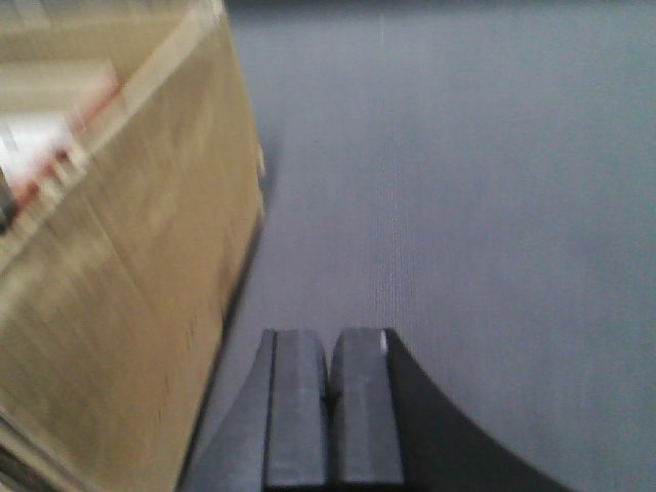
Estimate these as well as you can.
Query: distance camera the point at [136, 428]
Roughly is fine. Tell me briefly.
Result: Looking through the camera, the point at [136, 428] is about 24 cm away.
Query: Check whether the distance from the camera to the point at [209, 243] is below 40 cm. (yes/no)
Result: yes
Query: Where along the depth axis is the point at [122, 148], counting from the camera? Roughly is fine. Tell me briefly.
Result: Relative to the camera, the point at [122, 148] sits at a depth of 21 cm.
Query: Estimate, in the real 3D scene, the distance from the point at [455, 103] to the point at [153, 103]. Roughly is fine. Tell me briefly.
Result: The point at [455, 103] and the point at [153, 103] are 46 cm apart.
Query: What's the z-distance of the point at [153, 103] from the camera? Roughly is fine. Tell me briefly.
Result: From the lens, the point at [153, 103] is about 24 cm away.
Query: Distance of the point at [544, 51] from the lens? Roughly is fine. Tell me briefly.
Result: From the lens, the point at [544, 51] is about 70 cm away.
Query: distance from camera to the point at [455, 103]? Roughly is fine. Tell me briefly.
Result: The estimated depth of the point at [455, 103] from the camera is 62 cm.
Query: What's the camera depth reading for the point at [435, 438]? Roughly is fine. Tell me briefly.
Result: The camera is separated from the point at [435, 438] by 7 cm.
